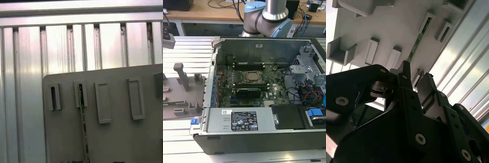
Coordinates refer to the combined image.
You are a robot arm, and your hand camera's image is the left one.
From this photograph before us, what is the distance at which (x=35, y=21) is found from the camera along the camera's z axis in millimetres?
303

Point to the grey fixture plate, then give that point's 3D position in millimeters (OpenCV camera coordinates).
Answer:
(141, 139), at (85, 83, 285)

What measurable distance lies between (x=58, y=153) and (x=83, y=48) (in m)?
0.16

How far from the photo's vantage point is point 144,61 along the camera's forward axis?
302 millimetres

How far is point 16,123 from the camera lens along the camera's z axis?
292 mm

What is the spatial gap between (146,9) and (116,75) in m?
0.11

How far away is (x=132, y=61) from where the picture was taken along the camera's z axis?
0.990 ft

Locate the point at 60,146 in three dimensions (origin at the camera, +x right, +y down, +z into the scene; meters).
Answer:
(-0.030, 0.092, 0.283)

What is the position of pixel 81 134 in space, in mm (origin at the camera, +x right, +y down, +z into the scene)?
(0, 74, 285)

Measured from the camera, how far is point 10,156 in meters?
0.29

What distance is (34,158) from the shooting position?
288 millimetres

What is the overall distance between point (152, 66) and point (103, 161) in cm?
15.3

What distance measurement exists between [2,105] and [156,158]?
23.4cm

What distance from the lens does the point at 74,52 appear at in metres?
0.30

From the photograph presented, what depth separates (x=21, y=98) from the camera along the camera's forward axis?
29.5 centimetres

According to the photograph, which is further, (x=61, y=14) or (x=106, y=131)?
(x=61, y=14)

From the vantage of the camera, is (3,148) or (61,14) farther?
(61,14)

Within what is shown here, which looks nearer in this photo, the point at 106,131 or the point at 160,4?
the point at 106,131
